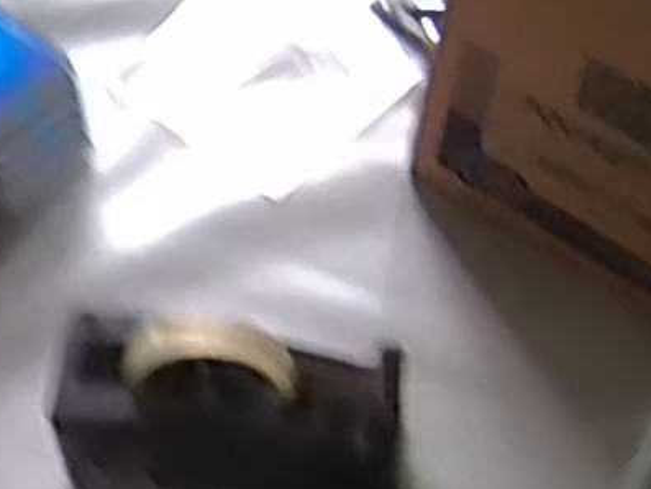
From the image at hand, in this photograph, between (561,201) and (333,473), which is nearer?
(333,473)

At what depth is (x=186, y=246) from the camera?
0.785m

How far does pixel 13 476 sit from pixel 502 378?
32.2 centimetres

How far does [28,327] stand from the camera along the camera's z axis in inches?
28.70

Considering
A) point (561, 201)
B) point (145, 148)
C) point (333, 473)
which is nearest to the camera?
point (333, 473)

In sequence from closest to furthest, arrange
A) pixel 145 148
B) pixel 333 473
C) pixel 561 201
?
pixel 333 473
pixel 561 201
pixel 145 148

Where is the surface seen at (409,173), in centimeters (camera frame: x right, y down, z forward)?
(6.2, -5.2, 82.2)

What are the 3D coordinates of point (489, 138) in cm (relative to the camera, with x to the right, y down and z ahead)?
(10.9, -7.0, 74.4)

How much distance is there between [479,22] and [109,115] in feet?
1.020

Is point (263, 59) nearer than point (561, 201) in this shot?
No

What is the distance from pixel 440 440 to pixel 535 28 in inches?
10.26

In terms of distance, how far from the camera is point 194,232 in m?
0.793

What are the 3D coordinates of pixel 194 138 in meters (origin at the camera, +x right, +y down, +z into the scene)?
(-0.100, -0.080, 0.843)

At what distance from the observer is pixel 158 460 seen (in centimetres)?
63.6

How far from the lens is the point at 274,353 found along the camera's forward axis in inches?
24.20

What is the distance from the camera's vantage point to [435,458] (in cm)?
69.7

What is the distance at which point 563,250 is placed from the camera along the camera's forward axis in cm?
77.3

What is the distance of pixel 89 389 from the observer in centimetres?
61.3

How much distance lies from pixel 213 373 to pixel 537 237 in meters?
0.282

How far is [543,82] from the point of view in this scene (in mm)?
678

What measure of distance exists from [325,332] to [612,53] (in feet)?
0.853

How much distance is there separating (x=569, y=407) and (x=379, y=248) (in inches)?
6.67
